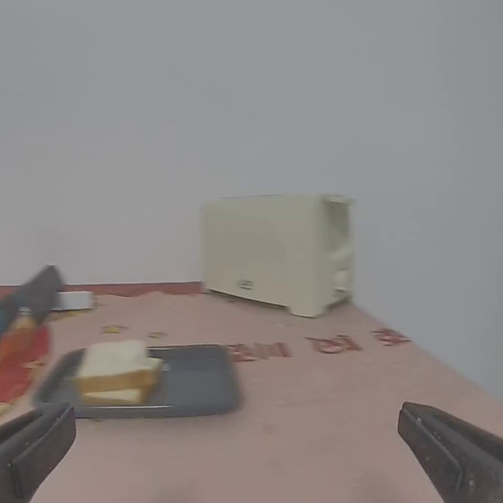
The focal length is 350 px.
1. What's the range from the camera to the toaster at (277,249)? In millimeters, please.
about 463 mm
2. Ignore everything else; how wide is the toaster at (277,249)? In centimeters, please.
about 15.0 cm
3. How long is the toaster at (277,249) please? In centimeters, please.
about 22.8 cm
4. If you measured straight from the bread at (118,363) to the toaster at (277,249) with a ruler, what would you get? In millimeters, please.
about 269 mm
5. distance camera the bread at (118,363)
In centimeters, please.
about 25.3 cm
